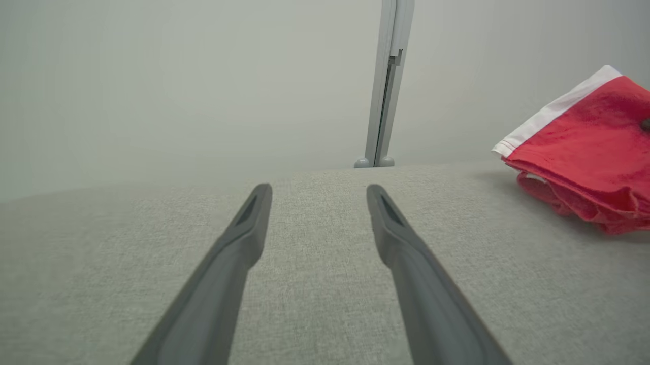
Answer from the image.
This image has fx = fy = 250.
Q1. Do you have the grey upright post in sight? Answer yes or no.
A1. Yes.

Q2. Give a pixel on the tape measure, and its distance along the optical axis in cm.
A2. The camera can't see the tape measure from here.

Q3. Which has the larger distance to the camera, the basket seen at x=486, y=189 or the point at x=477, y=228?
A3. No basket in view, so I can't say.

